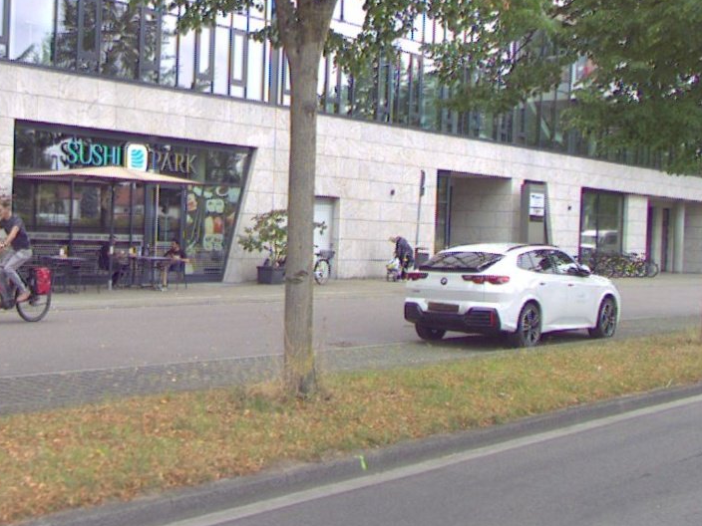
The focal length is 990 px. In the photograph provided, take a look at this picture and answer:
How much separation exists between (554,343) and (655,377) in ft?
13.4

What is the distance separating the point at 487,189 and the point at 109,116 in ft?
66.3

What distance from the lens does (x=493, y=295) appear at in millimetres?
15616

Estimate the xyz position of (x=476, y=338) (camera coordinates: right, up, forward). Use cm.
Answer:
(191, -116, 1702)

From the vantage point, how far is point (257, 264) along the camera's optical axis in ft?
91.6

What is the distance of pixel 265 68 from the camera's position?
28.0 m

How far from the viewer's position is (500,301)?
15610 millimetres

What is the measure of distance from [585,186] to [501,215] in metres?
5.82

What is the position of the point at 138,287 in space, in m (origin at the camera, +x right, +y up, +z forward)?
(-4.83, -0.56, 22.43)

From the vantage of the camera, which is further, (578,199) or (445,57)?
(578,199)

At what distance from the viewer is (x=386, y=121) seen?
32.8 meters

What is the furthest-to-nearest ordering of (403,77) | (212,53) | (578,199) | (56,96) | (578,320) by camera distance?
(578,199), (403,77), (212,53), (56,96), (578,320)

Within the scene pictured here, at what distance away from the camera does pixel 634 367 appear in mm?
11937

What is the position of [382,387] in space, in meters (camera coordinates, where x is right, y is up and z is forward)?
(0.26, -1.11, 9.56)

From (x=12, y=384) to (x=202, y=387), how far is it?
1973 mm

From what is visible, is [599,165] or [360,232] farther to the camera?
[599,165]

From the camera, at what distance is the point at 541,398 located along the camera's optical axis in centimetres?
943

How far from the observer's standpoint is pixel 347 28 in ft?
32.5

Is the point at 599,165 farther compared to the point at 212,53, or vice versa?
the point at 599,165

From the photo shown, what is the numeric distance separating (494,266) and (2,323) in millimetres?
7479

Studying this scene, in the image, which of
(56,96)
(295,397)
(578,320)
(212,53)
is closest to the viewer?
(295,397)

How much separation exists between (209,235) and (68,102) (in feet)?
21.5

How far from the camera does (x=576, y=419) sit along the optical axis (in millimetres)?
9352
